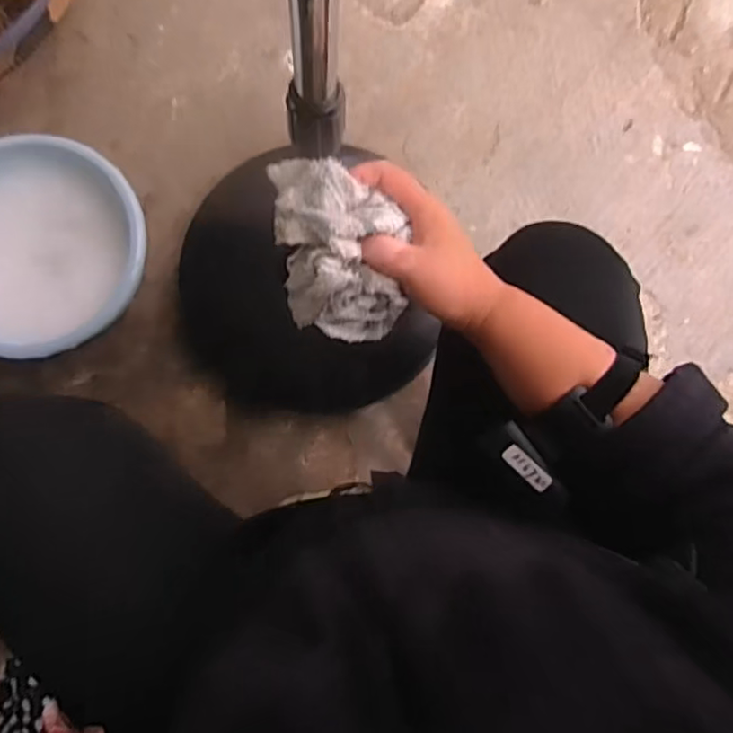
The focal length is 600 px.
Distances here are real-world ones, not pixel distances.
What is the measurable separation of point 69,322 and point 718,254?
3.328 feet

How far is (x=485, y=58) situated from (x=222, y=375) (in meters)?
0.686

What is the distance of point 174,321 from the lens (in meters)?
0.948

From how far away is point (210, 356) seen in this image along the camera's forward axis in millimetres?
922

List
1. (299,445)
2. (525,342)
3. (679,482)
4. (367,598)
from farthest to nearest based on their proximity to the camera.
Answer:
1. (299,445)
2. (525,342)
3. (679,482)
4. (367,598)

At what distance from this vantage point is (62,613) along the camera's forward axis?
48.6cm

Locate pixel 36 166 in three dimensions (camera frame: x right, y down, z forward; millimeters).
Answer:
(-461, -279, 842)

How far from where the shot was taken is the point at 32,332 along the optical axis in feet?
2.779

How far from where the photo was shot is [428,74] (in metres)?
1.015

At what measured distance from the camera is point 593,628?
234mm

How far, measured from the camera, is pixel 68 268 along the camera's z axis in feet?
2.867

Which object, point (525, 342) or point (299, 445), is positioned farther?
point (299, 445)

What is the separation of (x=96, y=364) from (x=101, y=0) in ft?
2.051

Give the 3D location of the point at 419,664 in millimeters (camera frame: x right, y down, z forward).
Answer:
(21, 120, 243)

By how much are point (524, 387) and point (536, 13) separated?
34.96 inches

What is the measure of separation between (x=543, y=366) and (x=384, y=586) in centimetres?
19.8

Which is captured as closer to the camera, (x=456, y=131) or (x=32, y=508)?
(x=32, y=508)

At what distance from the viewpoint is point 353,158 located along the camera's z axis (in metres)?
0.985

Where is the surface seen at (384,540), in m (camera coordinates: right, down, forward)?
(0.010, 0.103, 0.356)

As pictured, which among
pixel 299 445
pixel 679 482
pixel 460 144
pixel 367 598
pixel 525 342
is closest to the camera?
pixel 367 598

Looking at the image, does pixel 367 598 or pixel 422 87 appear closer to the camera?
pixel 367 598

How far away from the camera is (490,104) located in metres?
1.008

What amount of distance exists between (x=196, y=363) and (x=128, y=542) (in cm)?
43.3
